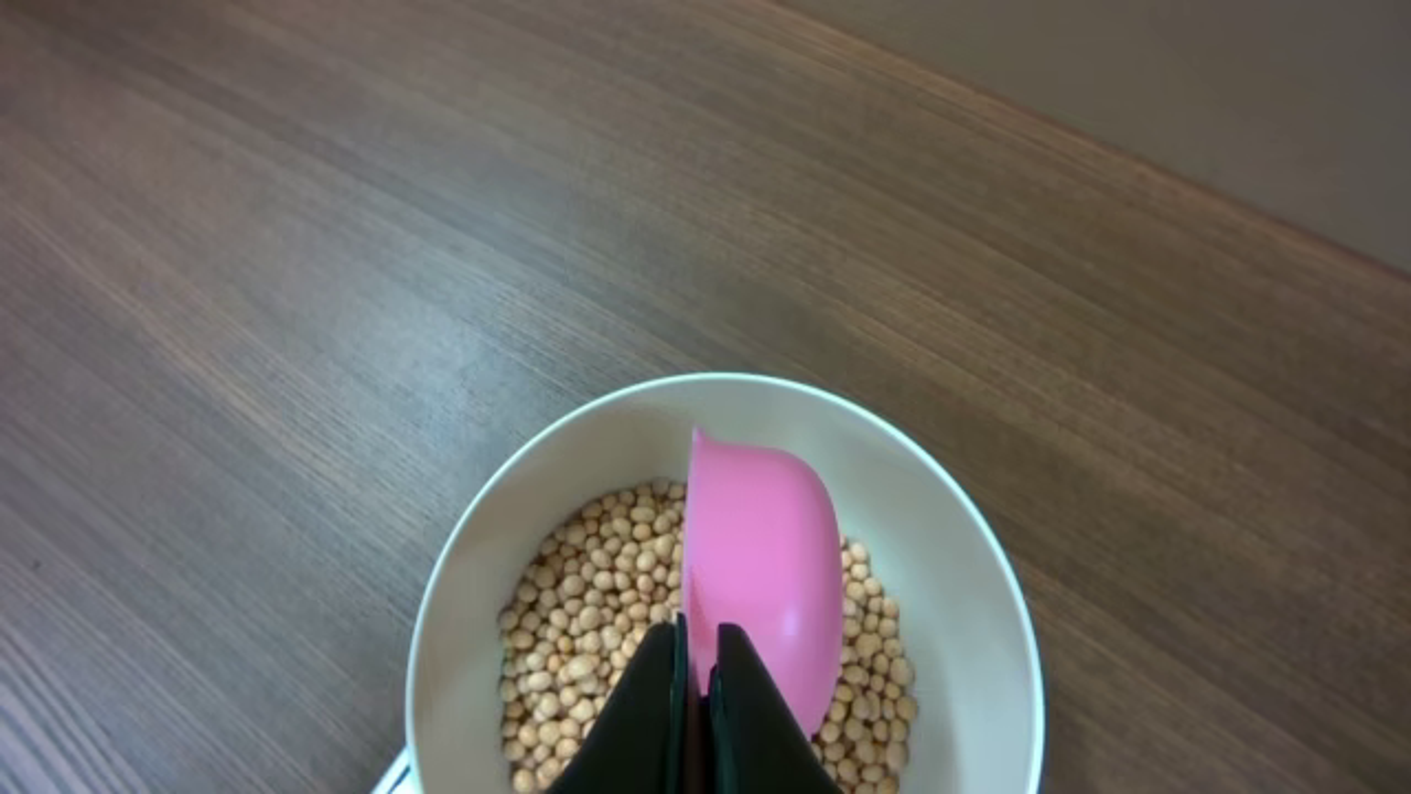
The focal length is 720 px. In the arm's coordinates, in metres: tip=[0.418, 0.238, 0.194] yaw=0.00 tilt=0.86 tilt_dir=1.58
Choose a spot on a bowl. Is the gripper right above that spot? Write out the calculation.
Bowl: at (966, 578)
Where the gripper would land: (704, 705)
Error right in the picture ≈ 0.076 m
Error up in the picture ≈ 0.032 m
Picture right, in the arm's axes = (cos(yaw), sin(yaw)) = (cos(0.00), sin(0.00)) = (1.000, 0.000)
Picture up, in the arm's axes = (-sin(yaw), cos(yaw)) = (0.000, 1.000)
Move = error right * picture right + error up * picture up = 0.076 * (1.000, 0.000) + 0.032 * (0.000, 1.000) = (0.076, 0.032) m
New position = tip + move = (0.418, 0.238) + (0.076, 0.032) = (0.494, 0.270) m
Length of the move = sqrt(0.076^2 + 0.032^2) = 0.082 m
Lined up (within 0.02 m)? 0.082 >= 0.02, so no
